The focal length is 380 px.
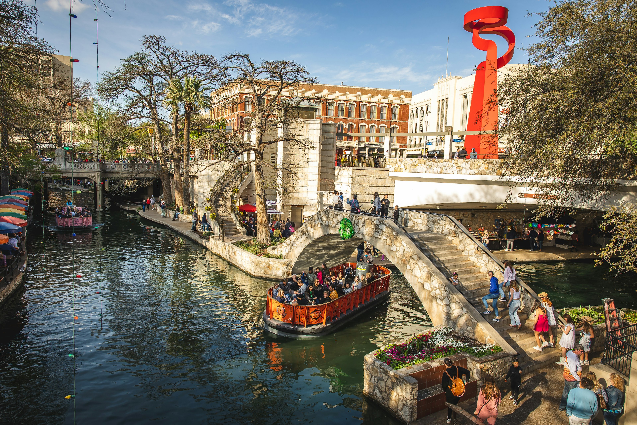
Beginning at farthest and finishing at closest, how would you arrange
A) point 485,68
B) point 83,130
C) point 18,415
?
point 83,130 → point 485,68 → point 18,415

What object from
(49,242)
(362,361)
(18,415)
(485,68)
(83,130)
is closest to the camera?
(18,415)

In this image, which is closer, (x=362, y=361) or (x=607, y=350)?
(x=607, y=350)

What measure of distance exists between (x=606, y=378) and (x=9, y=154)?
27.8 metres

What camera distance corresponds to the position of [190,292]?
19.4m

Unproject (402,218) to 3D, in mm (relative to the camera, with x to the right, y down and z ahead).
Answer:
(3717, 283, 16750)

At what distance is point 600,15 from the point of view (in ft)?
44.2

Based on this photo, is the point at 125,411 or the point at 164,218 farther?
the point at 164,218

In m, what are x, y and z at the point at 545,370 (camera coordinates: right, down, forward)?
(6.74, 4.68, 11.21)

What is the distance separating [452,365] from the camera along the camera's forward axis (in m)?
9.22

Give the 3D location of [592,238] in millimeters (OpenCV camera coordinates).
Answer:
(22687, 2151, 31312)

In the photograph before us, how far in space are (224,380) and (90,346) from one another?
5.72 meters

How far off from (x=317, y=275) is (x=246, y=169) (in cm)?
1796

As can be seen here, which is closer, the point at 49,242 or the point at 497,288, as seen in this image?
the point at 497,288

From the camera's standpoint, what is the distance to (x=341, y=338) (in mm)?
15188

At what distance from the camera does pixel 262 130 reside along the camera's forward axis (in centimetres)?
2278

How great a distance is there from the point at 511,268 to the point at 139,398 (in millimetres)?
12356

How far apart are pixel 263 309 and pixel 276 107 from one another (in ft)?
38.6

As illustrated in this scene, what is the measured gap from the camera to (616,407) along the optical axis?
25.3ft

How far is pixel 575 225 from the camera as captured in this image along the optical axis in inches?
1220

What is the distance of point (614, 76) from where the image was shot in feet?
42.0

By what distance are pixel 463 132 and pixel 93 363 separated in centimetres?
2017

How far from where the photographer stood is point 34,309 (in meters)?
16.6
